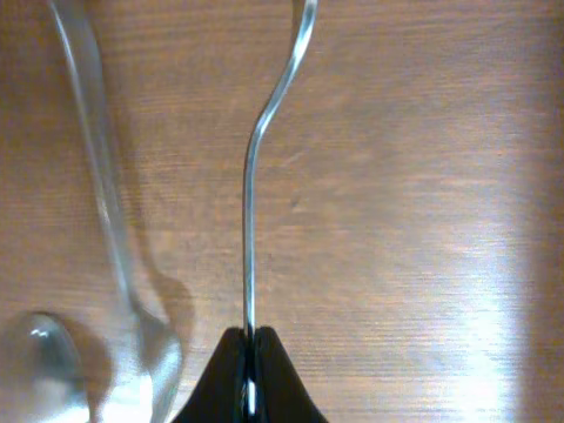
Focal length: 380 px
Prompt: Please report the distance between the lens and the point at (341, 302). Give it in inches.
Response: I'd say 6.5 inches.

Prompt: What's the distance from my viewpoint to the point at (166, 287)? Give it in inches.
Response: I'd say 6.5 inches.

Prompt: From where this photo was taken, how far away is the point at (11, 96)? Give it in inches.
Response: 5.9 inches or so.

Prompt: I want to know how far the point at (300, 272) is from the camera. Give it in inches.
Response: Approximately 6.4 inches.

